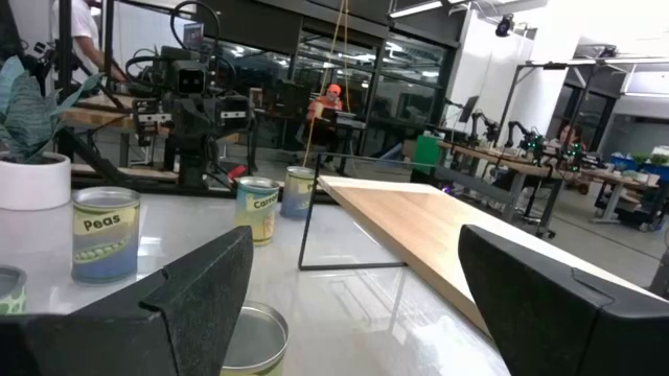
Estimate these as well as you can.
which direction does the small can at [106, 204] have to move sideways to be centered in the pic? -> right
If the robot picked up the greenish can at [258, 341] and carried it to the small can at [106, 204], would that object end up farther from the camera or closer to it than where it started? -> farther
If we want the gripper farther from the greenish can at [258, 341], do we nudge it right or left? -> right
